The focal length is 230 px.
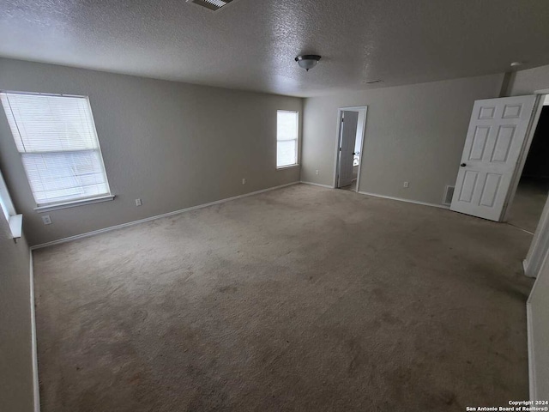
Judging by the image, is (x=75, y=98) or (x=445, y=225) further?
(x=445, y=225)

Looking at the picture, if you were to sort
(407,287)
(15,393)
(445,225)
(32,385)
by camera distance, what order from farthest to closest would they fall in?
(445,225)
(407,287)
(32,385)
(15,393)

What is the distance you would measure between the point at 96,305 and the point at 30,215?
75.9 inches

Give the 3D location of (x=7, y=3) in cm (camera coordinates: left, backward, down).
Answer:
(167, -144, -127)

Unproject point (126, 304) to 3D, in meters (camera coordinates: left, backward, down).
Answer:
(1.36, -2.12, 0.90)

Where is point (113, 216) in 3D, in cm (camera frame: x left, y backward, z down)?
(256, -367, 17)

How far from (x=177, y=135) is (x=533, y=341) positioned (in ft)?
15.9

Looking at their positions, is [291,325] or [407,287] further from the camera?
[407,287]

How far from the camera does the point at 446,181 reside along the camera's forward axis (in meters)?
4.46

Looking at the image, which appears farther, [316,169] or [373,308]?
[316,169]

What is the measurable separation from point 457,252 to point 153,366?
11.4 feet

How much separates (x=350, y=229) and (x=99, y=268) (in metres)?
3.39

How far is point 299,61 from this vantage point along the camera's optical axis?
2592 mm

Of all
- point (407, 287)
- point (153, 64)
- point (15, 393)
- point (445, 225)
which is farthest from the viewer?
point (445, 225)

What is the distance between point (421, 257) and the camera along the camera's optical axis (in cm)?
285

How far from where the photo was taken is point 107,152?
3428 mm

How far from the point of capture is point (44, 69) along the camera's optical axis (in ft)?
9.14

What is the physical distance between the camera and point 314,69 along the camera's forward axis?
10.4 feet

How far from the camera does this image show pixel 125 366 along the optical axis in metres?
1.56

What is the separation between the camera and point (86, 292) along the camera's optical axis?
2273 millimetres

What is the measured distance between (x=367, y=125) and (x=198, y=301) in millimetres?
4944

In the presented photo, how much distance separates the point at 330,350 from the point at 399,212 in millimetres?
3483

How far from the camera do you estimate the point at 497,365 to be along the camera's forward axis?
1.54 m
